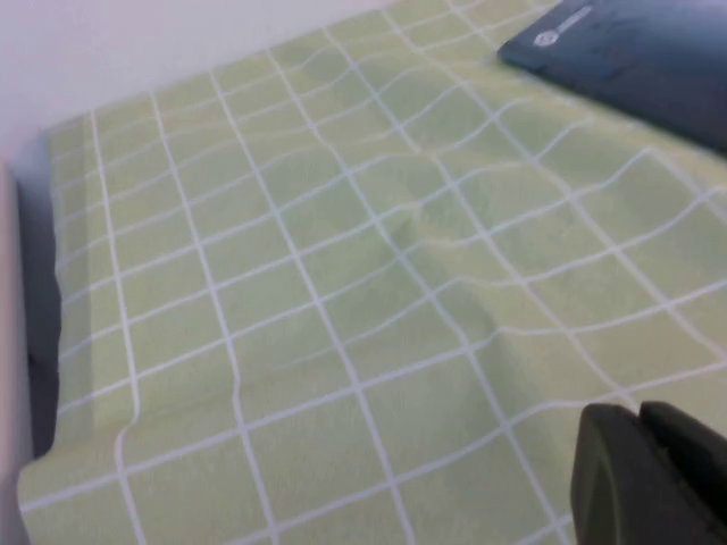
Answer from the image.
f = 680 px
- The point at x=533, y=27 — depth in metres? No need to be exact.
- 0.54 m.
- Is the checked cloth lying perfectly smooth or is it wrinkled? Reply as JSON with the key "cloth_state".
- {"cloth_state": "wrinkled"}
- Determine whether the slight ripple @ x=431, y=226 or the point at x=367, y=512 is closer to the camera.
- The point at x=367, y=512.
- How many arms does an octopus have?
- An octopus has eight arms.
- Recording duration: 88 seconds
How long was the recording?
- 88 seconds
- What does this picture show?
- It shows a pale green cloth with a grid of white lines, with a dark flat object at the upper right and part of a dark gripper at the lower right.
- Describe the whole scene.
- A light green covering with white crossing lines fills most of the view, and its surface has gentle waves. A dark, flat item lies at the top right, and a dark gripper pokes in from the bottom right. Along the left edge there is a pale strip beside a dark gap.
